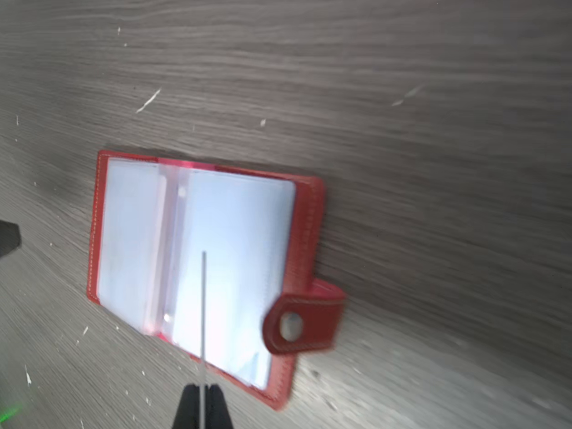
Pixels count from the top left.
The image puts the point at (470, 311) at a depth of 0.12 meters.
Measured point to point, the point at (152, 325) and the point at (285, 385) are 0.08 meters apart.
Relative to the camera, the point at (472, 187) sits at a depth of 0.12 meters.
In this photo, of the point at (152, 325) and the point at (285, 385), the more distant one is the point at (152, 325).
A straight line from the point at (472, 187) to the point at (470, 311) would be 0.04 meters long.
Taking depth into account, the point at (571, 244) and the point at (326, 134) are 0.08 meters apart.
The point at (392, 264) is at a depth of 0.13 meters.
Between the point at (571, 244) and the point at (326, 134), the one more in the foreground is the point at (571, 244).
